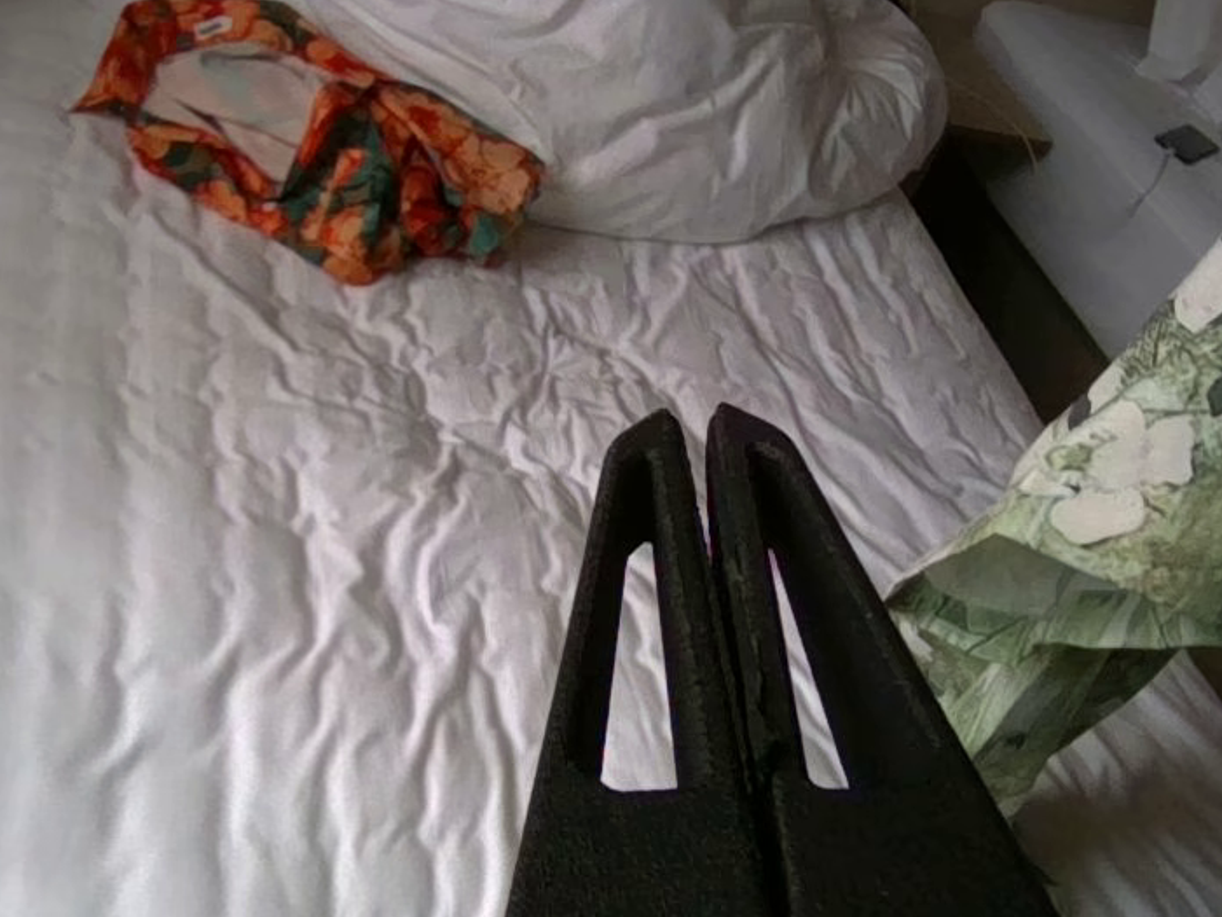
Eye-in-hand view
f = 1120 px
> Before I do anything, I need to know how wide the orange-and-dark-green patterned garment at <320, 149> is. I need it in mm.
197 millimetres
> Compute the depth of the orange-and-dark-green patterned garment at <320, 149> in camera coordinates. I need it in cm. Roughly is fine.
104 centimetres
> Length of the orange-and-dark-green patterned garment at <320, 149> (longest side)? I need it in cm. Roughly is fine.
45 centimetres
